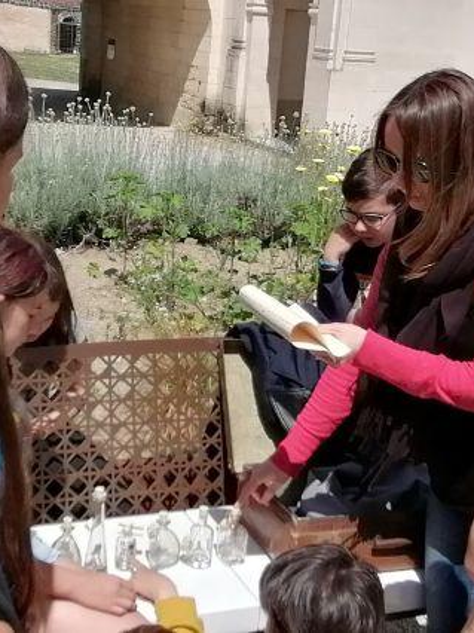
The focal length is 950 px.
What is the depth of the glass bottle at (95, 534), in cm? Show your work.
Edges: (96, 485), (95, 570)
Real size ≈ 22.3 cm
Size in pixels = √((96 - 95)² + (570 - 485)²) = 85 px
Depth = focal length · real size / size in pixels = 950 · 22.3 / 85 = 249.2 cm
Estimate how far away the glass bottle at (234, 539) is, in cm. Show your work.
Edges: (232, 506), (232, 565)
Real size ≈ 15.8 cm
Size in pixels = 565 - 506 = 59 px
Depth = focal length · real size / size in pixels = 950 · 15.8 / 59 = 254.4 cm
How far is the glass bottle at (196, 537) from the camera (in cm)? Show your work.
Edges: (205, 505), (195, 568)
Real size ≈ 16.8 cm
Size in pixels = √((205 - 195)² + (568 - 505)²) = 64 px
Depth = focal length · real size / size in pixels = 950 · 16.8 / 64 = 249.4 cm
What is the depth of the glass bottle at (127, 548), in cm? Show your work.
Edges: (127, 524), (125, 571)
Real size ≈ 12.3 cm
Size in pixels = √((127 - 125)² + (571 - 524)²) = 47 px
Depth = focal length · real size / size in pixels = 950 · 12.3 / 47 = 248.6 cm
